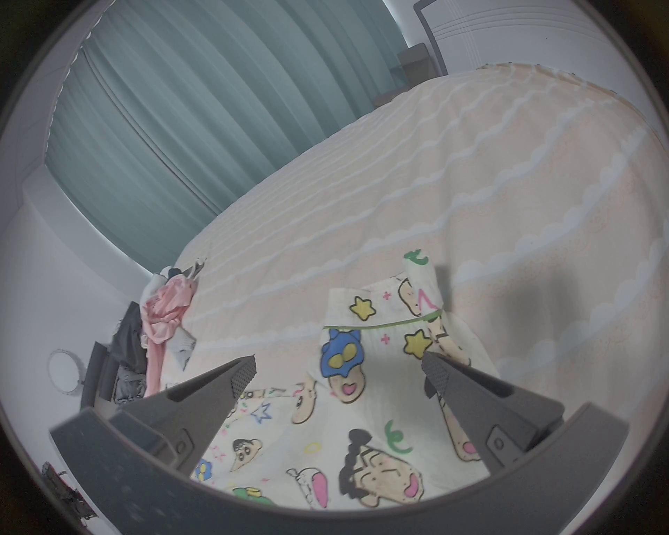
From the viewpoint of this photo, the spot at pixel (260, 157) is 1029 mm away.
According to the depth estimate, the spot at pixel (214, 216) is 1300 mm from the camera.
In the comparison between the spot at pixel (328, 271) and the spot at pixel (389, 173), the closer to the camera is the spot at pixel (328, 271).
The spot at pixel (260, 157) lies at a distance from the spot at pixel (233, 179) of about 266 mm.
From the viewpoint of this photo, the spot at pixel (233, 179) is 1112 mm away.
